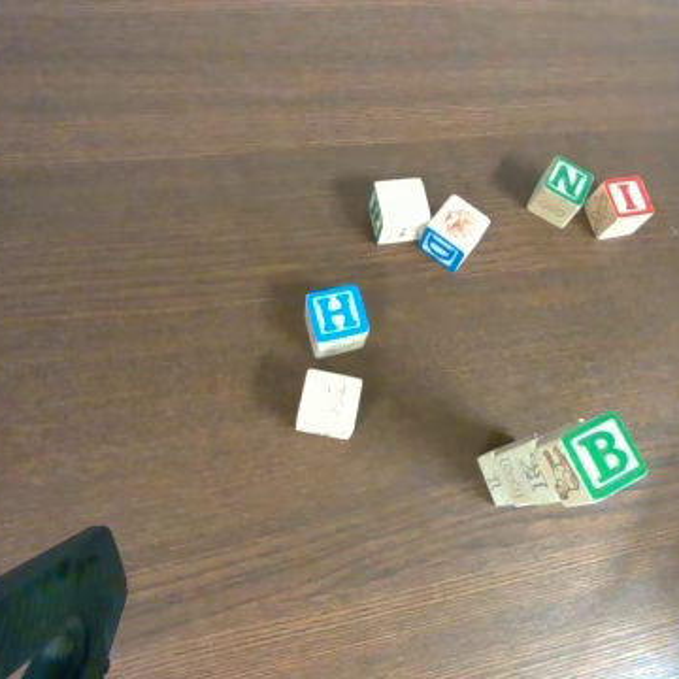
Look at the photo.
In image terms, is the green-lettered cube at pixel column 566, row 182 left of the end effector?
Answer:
Nope.
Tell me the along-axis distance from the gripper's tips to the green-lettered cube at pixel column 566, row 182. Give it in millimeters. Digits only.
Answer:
344
